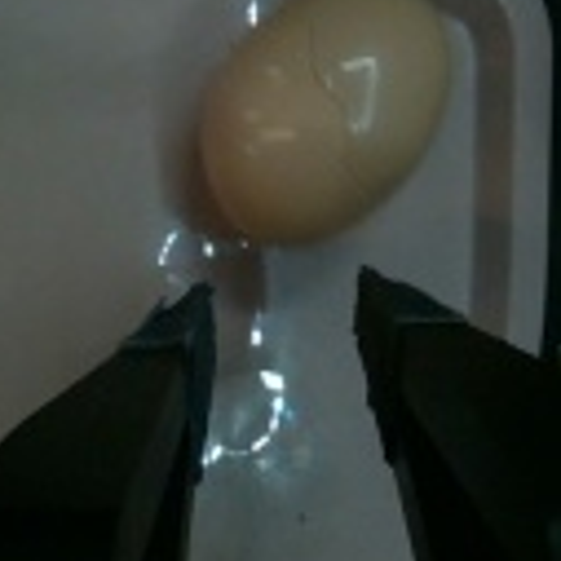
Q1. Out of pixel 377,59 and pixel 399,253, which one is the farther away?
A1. pixel 399,253

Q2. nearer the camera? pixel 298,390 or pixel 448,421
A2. pixel 448,421

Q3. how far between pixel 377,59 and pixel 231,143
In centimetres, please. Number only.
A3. 3

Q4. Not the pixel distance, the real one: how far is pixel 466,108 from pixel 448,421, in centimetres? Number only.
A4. 11

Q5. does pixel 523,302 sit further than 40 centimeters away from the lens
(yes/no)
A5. No

